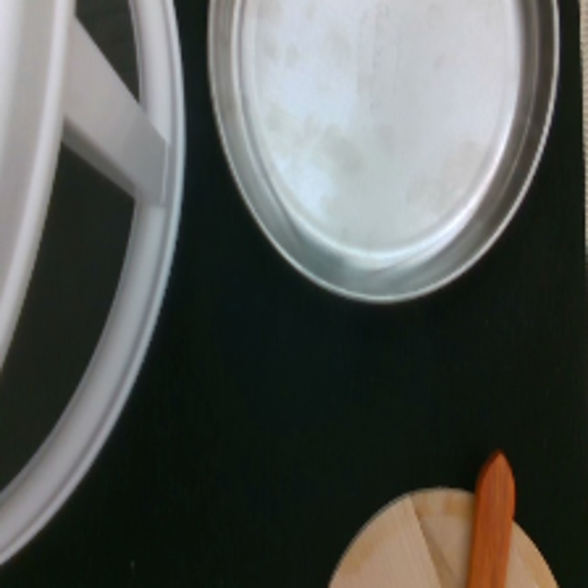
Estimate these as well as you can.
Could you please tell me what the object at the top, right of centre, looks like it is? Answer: It is a shallow, shiny metal tray or pan with a raised rim.
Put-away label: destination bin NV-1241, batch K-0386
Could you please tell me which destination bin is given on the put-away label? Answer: The destination bin is NV-1241.
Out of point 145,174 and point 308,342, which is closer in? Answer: point 145,174
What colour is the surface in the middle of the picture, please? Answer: Black
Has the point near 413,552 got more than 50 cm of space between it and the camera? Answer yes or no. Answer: no
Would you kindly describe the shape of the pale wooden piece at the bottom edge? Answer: Round, with a curved edge
